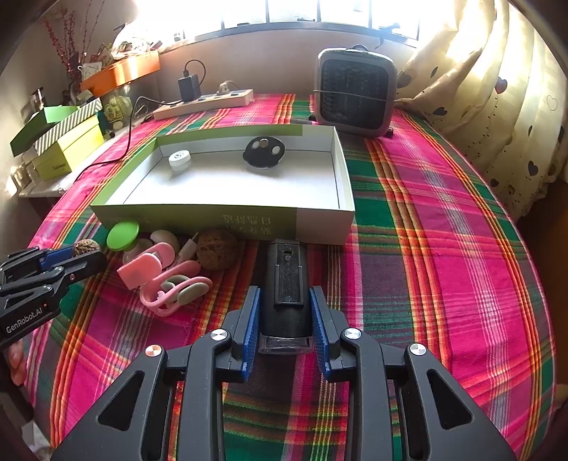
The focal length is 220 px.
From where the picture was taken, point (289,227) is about 15 cm away.
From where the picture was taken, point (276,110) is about 38 cm away.
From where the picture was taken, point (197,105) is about 41 cm away.
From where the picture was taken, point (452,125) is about 39 cm away.
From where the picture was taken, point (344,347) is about 7 cm away.
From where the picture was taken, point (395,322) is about 12 cm away.
